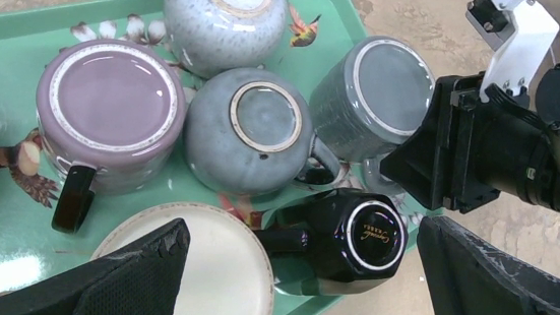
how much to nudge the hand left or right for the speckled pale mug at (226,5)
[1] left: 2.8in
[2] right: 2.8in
[1] left: 2.8in
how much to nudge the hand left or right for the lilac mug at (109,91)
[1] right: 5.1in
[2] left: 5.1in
[2] left: 5.1in
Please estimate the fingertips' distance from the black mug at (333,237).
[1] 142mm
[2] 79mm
[1] 142mm
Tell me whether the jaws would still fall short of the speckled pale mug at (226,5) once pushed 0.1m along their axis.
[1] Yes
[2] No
[1] Yes
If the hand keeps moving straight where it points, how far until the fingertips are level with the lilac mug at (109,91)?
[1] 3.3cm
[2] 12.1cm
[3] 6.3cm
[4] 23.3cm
[2] 12.1cm
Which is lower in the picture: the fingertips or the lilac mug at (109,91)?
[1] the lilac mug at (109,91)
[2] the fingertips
[2] the fingertips
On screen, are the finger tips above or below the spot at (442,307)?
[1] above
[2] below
[1] above
